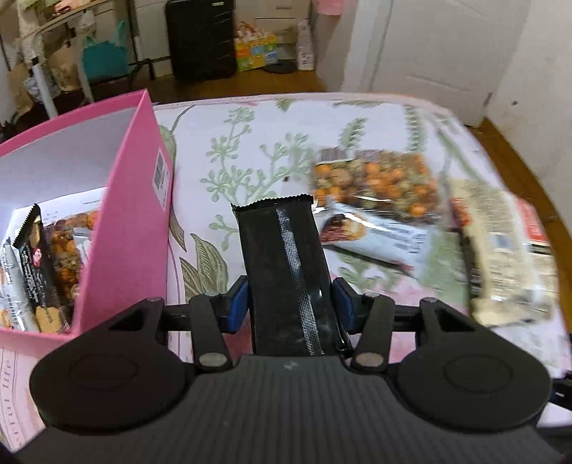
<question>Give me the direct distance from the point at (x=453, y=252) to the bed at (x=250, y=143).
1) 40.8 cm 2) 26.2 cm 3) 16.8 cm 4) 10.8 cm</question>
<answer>2) 26.2 cm</answer>
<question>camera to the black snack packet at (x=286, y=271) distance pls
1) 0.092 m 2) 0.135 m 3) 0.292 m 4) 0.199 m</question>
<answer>2) 0.135 m</answer>
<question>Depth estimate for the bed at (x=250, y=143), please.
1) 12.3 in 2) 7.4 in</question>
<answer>1) 12.3 in</answer>
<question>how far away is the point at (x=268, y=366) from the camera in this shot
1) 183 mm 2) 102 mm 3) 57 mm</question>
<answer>3) 57 mm</answer>
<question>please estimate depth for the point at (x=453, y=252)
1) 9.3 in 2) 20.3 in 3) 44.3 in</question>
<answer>1) 9.3 in</answer>
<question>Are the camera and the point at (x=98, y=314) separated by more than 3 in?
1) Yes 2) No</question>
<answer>1) Yes</answer>
